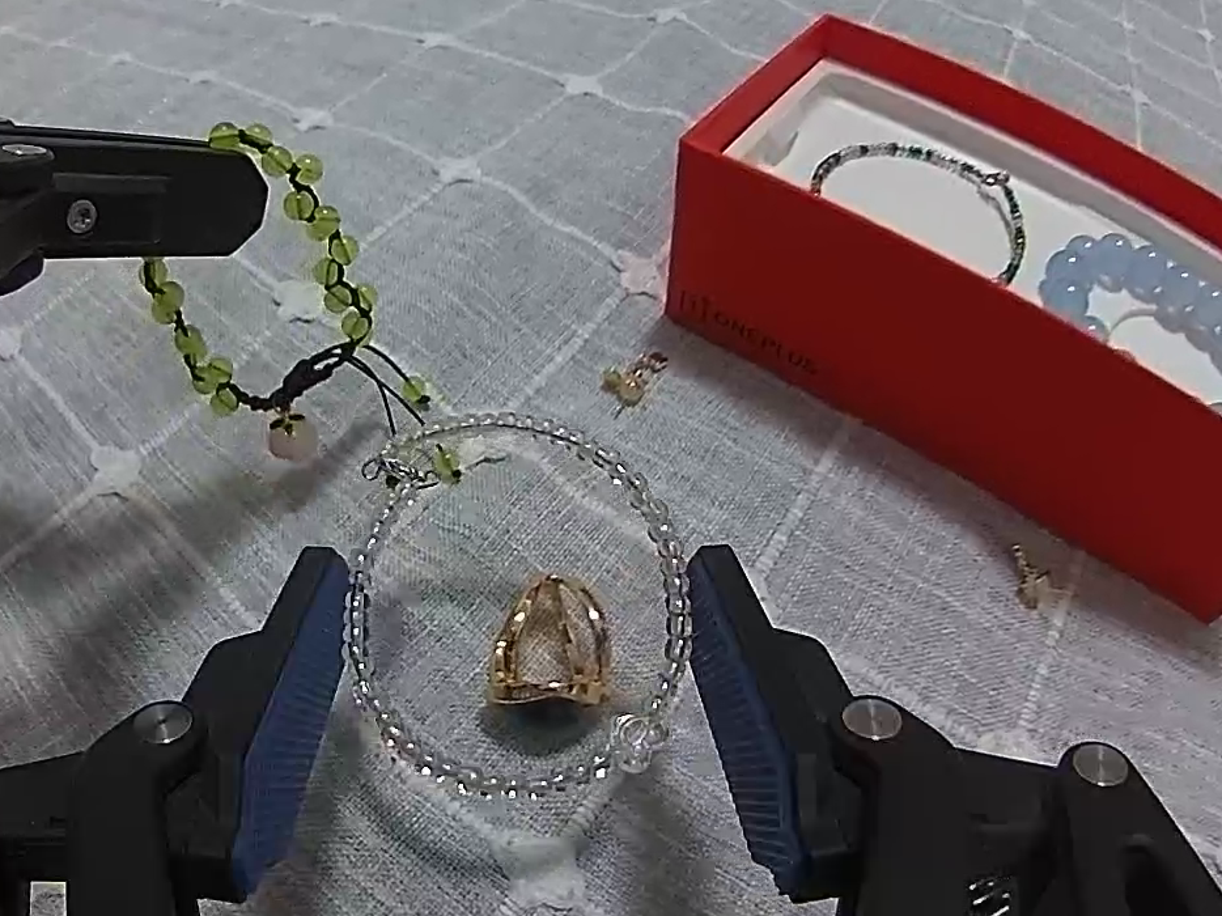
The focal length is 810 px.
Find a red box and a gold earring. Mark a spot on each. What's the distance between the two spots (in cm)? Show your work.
Red box: pixel (1059, 424), depth ≈ 15.0 cm
Gold earring: pixel (558, 613), depth ≈ 14.9 cm
Offset in the image plane ≈ 11.8 cm
Depth offset = 15.0 − 14.9 = 0.1 cm
Distance = √(offset in the image plane² + depth offset²) = √(11.8² + 0.1²) = 11.8 cm
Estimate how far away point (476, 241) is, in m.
0.241
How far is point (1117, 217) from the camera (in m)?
0.182
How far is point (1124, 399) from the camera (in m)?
0.135
